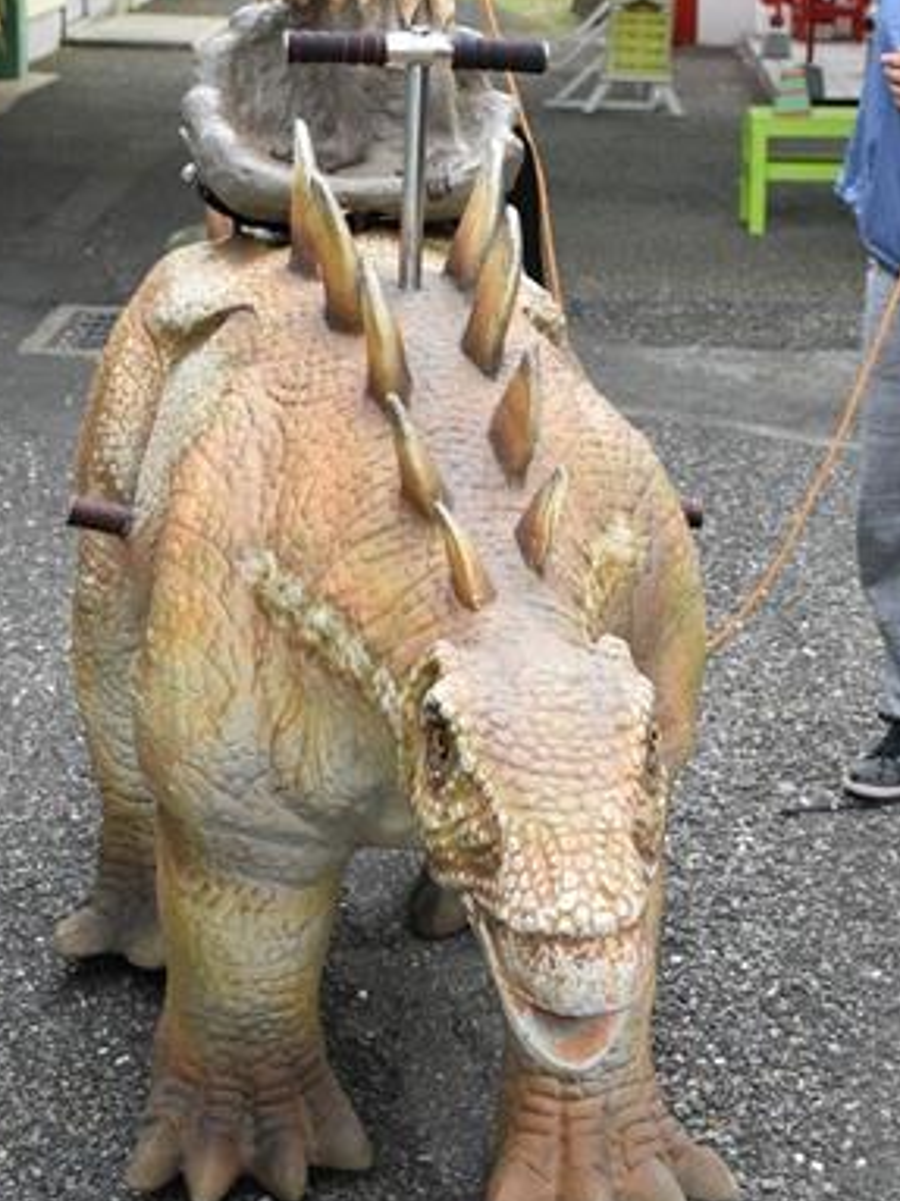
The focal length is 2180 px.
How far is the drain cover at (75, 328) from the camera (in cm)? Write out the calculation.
Edge pixels: (20, 352), (119, 310)
Actual size ~ 37.1 cm
Size in the image = sqrt((119 - 20)**2 + (352 - 310)**2) = 108 px
Depth = focal length * actual size / size in the image = 2180 * 37.1 / 108 = 748.9 cm
